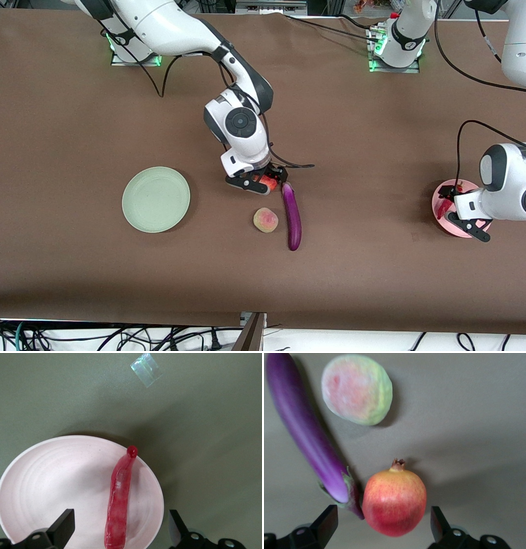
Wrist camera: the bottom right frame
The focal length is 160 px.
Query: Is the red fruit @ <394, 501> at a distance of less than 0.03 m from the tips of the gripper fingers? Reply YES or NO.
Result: YES
